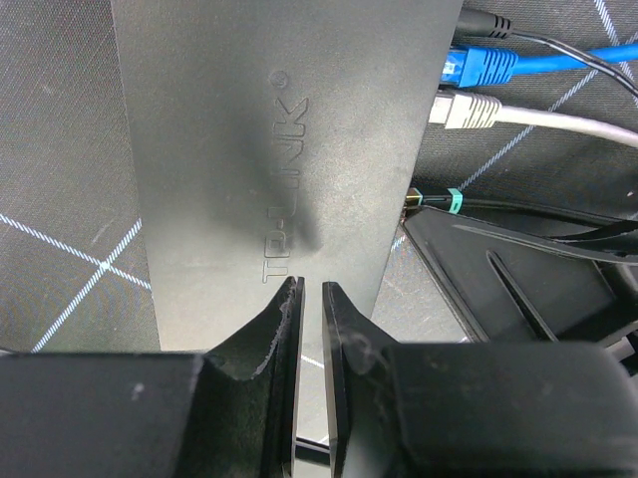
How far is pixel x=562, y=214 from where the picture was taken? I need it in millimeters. 209 mm
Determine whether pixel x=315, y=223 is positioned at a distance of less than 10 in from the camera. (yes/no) yes
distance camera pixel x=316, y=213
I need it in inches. 5.9 in
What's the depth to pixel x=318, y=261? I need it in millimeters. 165 mm
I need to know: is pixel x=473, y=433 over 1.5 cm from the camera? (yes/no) yes
